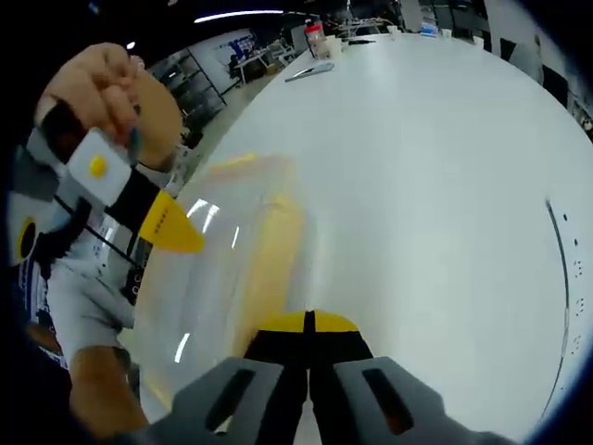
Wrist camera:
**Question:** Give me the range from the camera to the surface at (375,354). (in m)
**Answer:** I'd estimate 0.113 meters.

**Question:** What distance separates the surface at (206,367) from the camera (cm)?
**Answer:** Looks like 14.9 centimeters.

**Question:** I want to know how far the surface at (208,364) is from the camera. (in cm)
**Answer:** Around 14.9 centimeters.

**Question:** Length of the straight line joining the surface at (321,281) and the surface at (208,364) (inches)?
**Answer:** ~6.1 inches

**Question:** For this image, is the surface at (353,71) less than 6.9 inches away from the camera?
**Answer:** no

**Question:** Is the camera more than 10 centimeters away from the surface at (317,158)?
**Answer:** yes

